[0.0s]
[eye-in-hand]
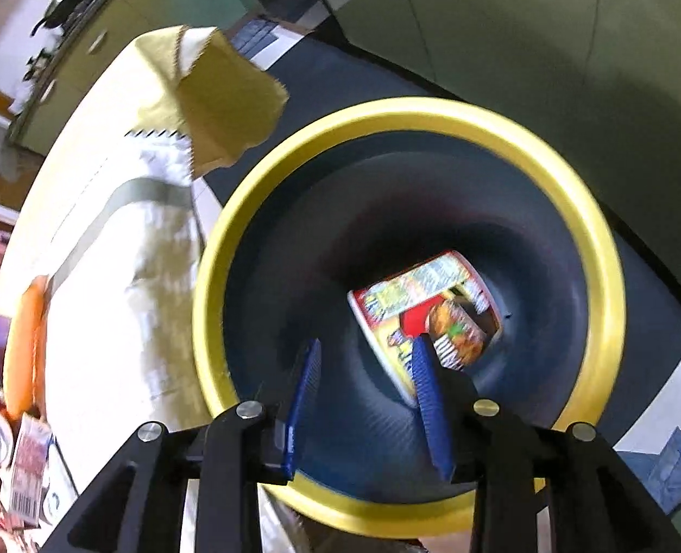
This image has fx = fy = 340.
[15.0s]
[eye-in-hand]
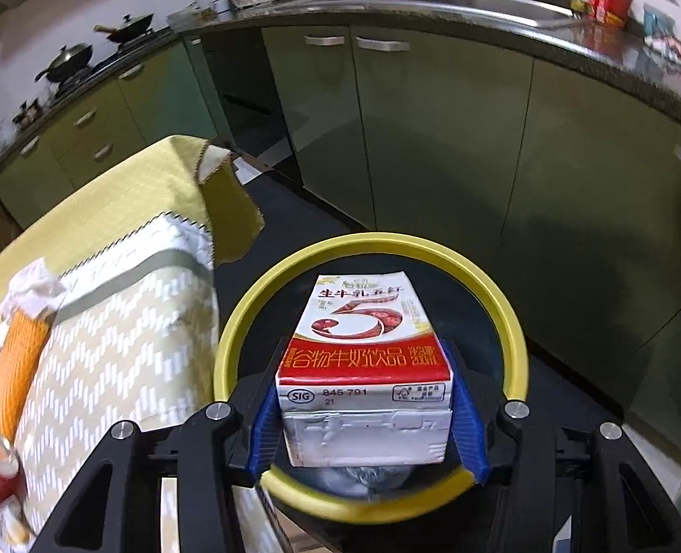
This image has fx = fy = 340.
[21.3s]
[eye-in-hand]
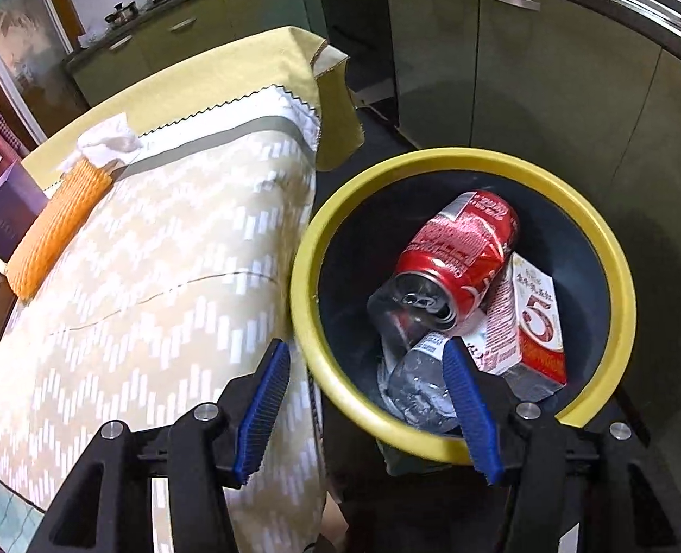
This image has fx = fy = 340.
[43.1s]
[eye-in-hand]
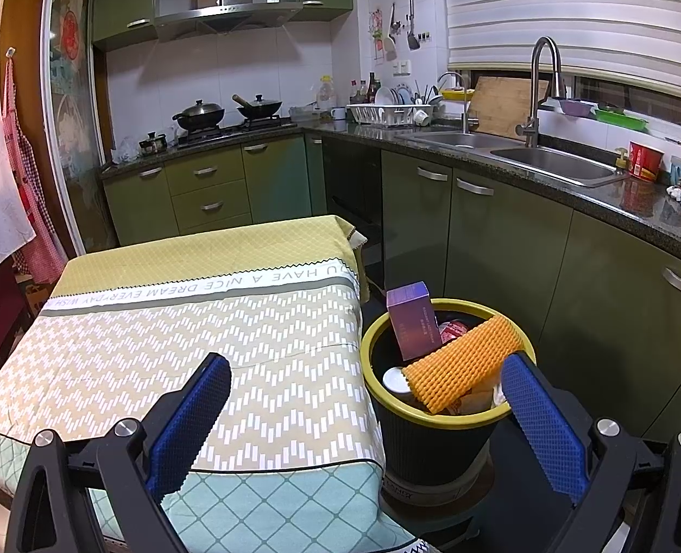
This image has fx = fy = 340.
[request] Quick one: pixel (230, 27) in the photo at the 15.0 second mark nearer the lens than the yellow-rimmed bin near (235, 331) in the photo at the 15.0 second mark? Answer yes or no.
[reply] no
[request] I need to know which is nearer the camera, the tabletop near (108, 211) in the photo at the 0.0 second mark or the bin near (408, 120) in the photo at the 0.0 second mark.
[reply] the bin
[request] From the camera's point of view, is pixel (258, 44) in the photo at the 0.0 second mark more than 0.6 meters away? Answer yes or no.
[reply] yes
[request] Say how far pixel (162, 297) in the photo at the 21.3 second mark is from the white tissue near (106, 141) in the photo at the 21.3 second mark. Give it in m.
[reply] 0.201 meters
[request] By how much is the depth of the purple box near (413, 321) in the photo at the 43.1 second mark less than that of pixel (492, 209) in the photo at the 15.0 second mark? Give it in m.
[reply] 0.219 meters
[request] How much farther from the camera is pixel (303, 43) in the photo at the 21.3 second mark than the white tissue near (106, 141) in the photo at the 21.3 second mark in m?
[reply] 0.087 meters
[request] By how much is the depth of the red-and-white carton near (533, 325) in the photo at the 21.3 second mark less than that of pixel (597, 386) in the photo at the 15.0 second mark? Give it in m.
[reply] 0.448 meters
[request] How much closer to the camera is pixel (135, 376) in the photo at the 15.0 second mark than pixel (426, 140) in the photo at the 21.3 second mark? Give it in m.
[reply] 0.853 meters
